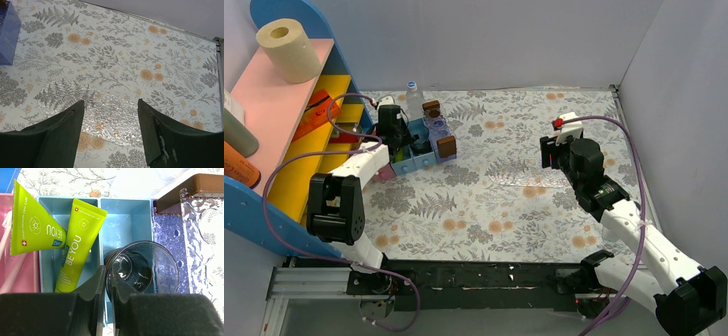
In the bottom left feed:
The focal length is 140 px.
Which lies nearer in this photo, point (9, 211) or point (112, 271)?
point (112, 271)

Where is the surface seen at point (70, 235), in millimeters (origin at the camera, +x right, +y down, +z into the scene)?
(-49, -23, 174)

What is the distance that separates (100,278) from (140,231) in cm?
14.4

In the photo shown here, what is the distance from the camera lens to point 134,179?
0.26 m

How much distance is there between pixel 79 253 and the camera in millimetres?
175

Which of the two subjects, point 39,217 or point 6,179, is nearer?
point 39,217

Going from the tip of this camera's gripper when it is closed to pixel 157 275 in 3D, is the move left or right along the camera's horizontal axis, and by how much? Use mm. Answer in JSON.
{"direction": "right", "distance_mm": 62}

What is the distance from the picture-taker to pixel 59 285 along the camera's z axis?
0.20m

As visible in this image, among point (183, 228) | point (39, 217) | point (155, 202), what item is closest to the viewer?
point (39, 217)

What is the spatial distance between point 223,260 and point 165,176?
0.23 meters

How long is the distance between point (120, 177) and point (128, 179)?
1.7 cm

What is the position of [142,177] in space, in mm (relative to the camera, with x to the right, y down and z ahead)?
(66, -150, 269)

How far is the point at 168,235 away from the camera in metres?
0.19

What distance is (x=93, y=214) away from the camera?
0.16m

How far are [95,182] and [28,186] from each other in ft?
0.36

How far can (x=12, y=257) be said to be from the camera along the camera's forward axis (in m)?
0.21

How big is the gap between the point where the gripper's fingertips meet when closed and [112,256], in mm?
16

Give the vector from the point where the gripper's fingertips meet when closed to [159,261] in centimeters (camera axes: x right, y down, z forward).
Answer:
(6.3, -0.8, 1.7)

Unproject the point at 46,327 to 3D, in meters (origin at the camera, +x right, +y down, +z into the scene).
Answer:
(-0.013, 0.016, 0.029)

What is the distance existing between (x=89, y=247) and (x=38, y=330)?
0.15m

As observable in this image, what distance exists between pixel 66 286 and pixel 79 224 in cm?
8.9

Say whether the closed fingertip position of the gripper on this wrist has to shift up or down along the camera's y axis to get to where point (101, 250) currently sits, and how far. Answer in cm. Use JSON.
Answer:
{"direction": "up", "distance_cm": 2.2}

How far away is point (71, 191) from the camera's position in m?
0.24

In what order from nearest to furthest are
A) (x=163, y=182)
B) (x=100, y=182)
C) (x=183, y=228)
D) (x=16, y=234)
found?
1. (x=16, y=234)
2. (x=183, y=228)
3. (x=100, y=182)
4. (x=163, y=182)

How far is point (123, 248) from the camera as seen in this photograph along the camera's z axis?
5.46 inches

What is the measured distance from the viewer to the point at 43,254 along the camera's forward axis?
0.563ft
